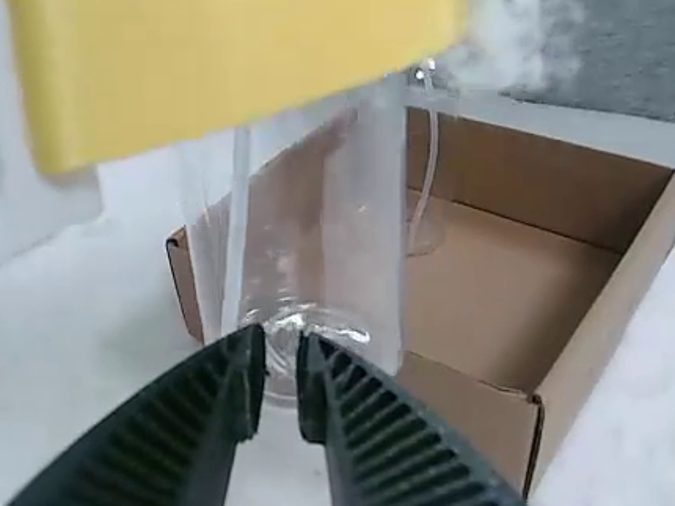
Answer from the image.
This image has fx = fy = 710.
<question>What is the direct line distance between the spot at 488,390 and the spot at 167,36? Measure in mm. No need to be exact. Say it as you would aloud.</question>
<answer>One hundred ninety-three millimetres.</answer>
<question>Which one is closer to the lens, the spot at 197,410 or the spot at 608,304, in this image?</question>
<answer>The spot at 197,410.</answer>
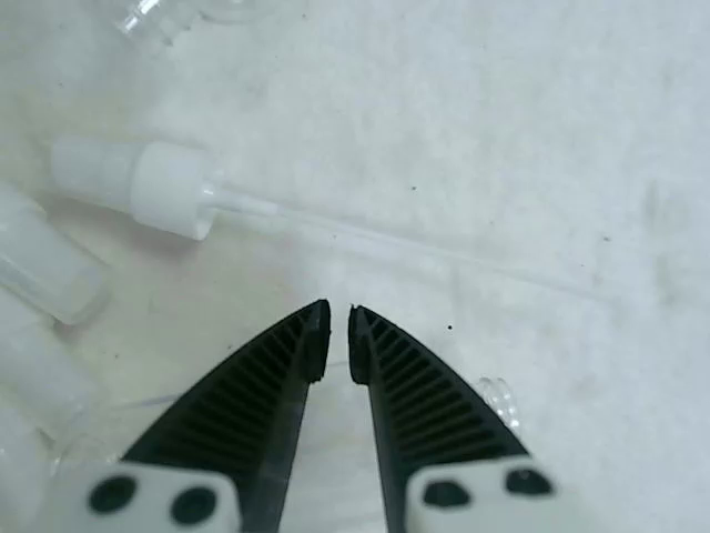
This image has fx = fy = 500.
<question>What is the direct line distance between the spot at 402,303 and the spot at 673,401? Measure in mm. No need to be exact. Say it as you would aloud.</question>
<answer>One hundred eight millimetres.</answer>
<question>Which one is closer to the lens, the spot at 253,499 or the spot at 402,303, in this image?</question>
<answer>The spot at 253,499.</answer>
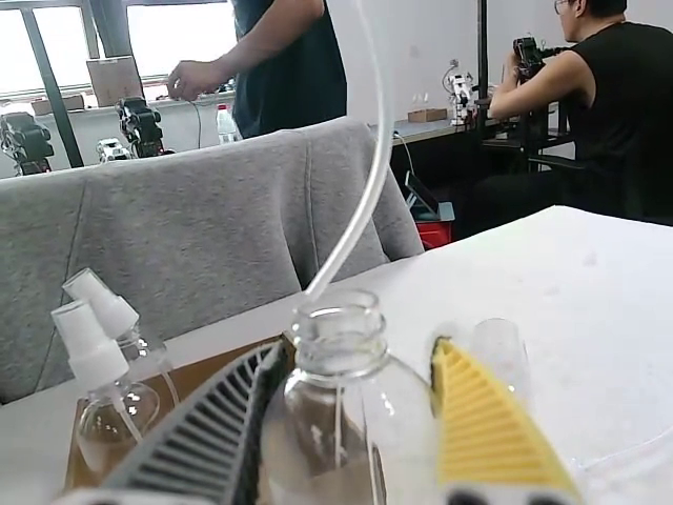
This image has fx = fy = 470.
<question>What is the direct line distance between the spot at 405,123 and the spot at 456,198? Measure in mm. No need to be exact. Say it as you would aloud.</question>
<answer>Eight hundred eighty-one millimetres.</answer>
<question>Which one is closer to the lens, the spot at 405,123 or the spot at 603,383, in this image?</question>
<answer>The spot at 603,383.</answer>
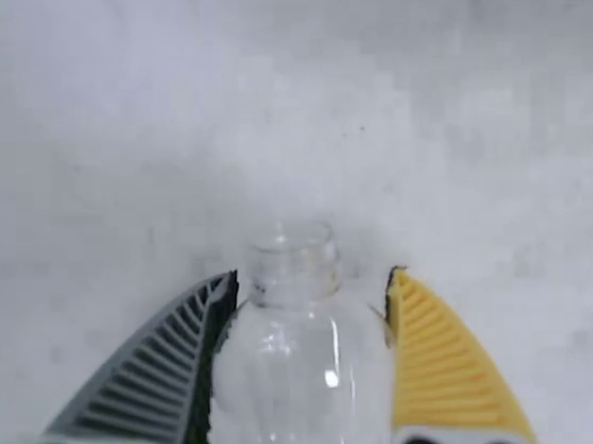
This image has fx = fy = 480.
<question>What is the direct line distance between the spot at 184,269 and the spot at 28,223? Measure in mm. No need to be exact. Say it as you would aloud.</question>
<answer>Forty-eight millimetres.</answer>
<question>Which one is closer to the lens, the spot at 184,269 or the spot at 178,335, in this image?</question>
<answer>The spot at 178,335.</answer>
